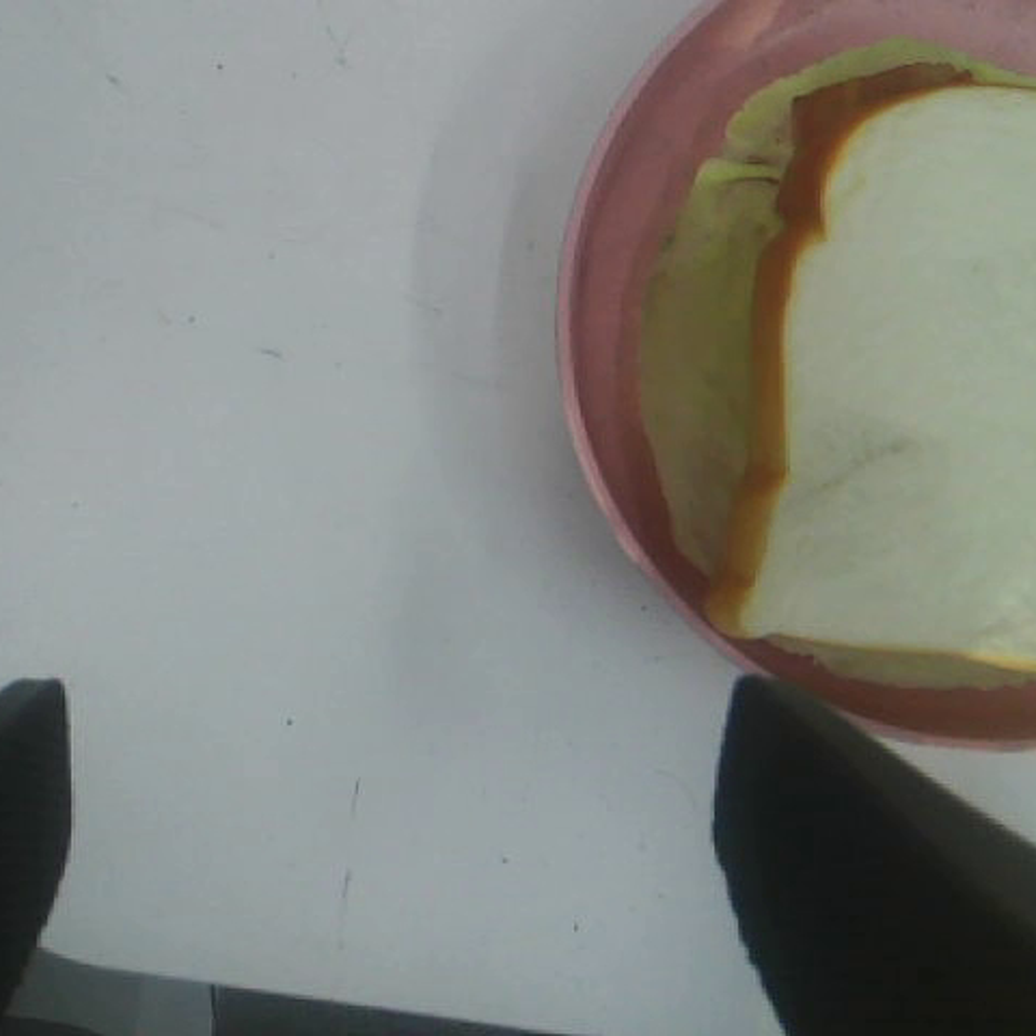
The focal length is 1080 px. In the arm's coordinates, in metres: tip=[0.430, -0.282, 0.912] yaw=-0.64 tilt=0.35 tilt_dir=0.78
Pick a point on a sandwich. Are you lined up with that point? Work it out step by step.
Sandwich: pixel (896, 365)
Where the gripper would land: (350, 581)
Offset right in the image ~ 0.120 m
Offset up in the image ~ 0.055 m
Image right, in the arm's axes = (cos(yaw), sin(yaw)) = (cos(-0.64), sin(-0.64)) = (0.802, -0.597)
Image up, in the arm's axes = (-sin(yaw), cos(yaw)) = (0.597, 0.802)
Move = offset right * image right + offset up * image up = 0.120 * (0.802, -0.597) + 0.055 * (0.597, 0.802) = (0.129, -0.028) m
Goal = tip + move = (0.430, -0.282) + (0.129, -0.028) = (0.559, -0.310) m
Length of the move = sqrt(0.129**2 + (-0.028)**2) = 0.132 m
Lined up (within 0.02 m)? 0.132 >= 0.02, so no
